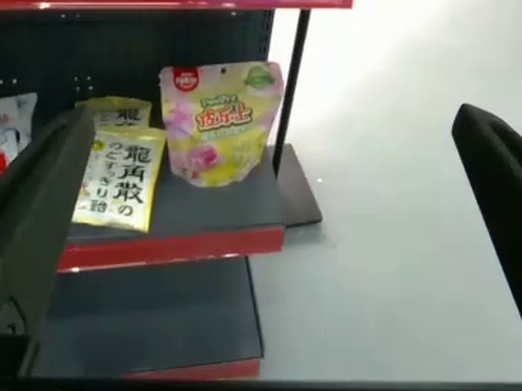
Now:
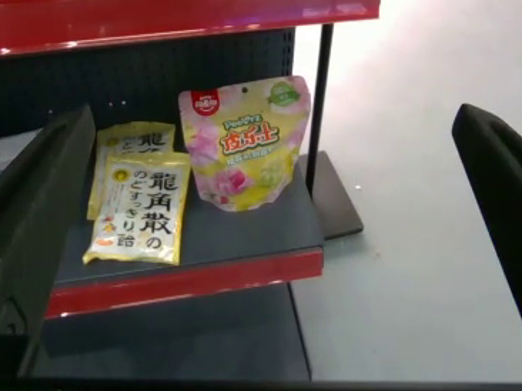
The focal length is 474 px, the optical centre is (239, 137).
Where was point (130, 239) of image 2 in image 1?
[103, 205]
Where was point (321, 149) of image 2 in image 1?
[288, 141]
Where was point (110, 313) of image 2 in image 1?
[72, 283]
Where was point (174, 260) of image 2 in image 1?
[144, 228]
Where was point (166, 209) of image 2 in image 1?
[139, 179]
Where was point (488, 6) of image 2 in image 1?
[455, 19]
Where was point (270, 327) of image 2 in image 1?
[227, 305]
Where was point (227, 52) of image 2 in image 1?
[207, 35]
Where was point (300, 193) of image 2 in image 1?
[266, 175]
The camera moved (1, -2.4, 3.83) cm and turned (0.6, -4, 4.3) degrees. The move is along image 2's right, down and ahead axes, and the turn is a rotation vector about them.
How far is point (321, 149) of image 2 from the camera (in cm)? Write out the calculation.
In image 1: (288, 141)
Lens distortion: small
Corrected for the turn = (288, 141) rotated by (-0.6, 4, -4.3) degrees = (322, 141)
Shift in y = 141 - 149 = -8 px, too small to triangulate
Depth by eye ~ 149.0 cm
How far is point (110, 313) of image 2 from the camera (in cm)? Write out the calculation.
In image 1: (72, 283)
Lens distortion: small
Corrected for the turn = (72, 283) rotated by (-0.6, 4, -4.3) degrees = (119, 296)
Shift in y = 296 - 313 = -17 px
Pixels from centre = 296 - 137 = 159 px
Depth = (focal length * move down - pixels from centre * move ahead) / shift = (474 * (-2.4) - 159 * 3.83) / (-17) = (-1137.6 - 608.97) / (-17) = -1746.57 / (-17) = 102.7 cm
